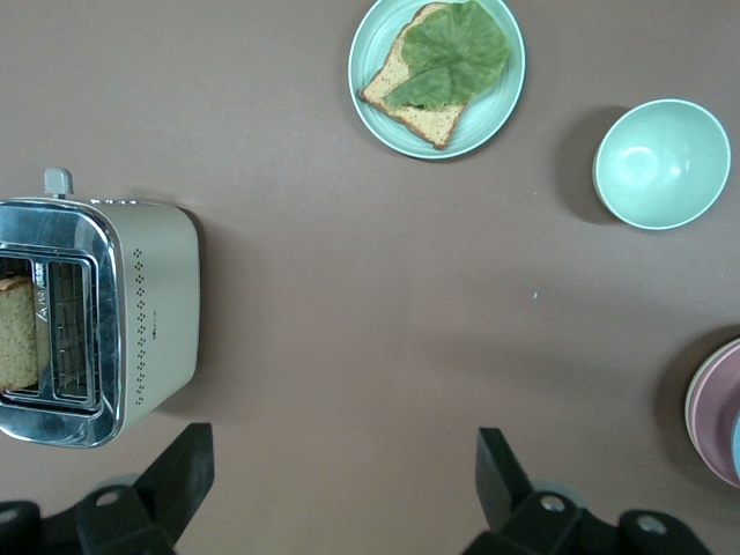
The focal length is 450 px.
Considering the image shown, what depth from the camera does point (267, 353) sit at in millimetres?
604

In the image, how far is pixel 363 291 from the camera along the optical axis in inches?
22.72

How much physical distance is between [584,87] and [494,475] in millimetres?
522

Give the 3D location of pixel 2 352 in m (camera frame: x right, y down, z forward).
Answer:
(-0.351, 0.066, 0.421)

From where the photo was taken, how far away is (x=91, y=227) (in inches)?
16.31

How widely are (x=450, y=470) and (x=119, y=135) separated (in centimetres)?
62.0

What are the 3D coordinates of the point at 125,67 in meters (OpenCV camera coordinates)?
(-0.313, -0.271, 0.560)

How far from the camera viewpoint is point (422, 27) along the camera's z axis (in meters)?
0.498

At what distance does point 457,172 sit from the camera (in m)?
0.542

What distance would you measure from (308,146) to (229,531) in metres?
0.560

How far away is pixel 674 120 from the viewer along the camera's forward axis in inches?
18.90

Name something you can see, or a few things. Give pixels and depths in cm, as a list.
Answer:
- toaster (105, 318): 42.8 cm
- pink plate (717, 404): 52.0 cm

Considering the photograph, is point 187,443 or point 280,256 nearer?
point 187,443

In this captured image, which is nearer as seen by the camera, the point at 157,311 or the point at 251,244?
the point at 157,311

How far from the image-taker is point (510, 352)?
0.570 metres

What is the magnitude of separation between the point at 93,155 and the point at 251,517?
1.793 ft

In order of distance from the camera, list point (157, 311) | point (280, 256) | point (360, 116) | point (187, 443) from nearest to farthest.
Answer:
point (187, 443), point (157, 311), point (360, 116), point (280, 256)

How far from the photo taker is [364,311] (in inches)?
22.87
